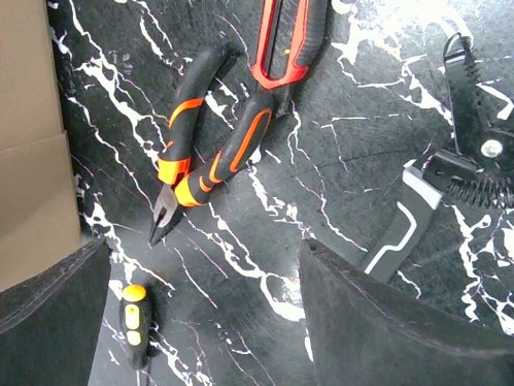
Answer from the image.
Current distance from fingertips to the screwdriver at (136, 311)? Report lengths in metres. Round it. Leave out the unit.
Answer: 0.22
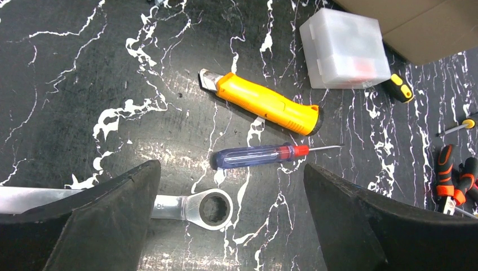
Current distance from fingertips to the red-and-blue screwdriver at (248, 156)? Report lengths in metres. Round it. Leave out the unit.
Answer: 0.08
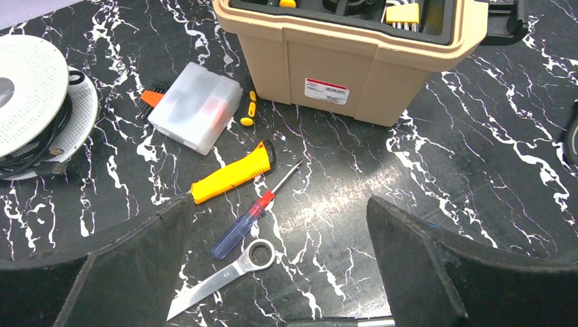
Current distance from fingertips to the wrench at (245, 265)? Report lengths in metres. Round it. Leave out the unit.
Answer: 0.23
